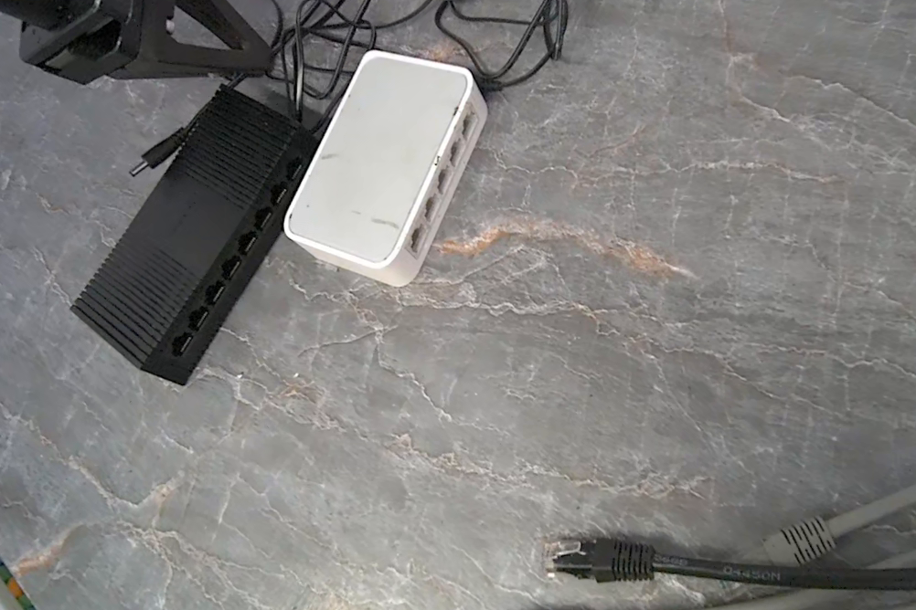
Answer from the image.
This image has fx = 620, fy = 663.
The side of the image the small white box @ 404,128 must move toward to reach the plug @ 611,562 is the right.
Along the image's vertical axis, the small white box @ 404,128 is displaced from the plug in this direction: up.
